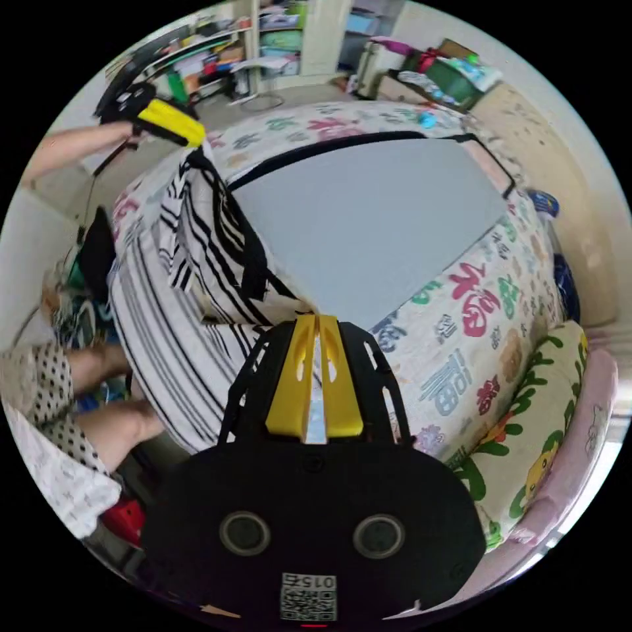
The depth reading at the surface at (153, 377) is 39.8 cm.
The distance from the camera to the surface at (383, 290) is 46.8 cm.
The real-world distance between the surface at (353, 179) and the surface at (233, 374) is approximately 66.9 cm.
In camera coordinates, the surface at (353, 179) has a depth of 48.4 cm.
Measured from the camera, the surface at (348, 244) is 46.4 cm away.
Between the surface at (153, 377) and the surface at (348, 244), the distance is 66.1 cm.
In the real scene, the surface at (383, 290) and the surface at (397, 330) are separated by 11.2 cm, point to point.
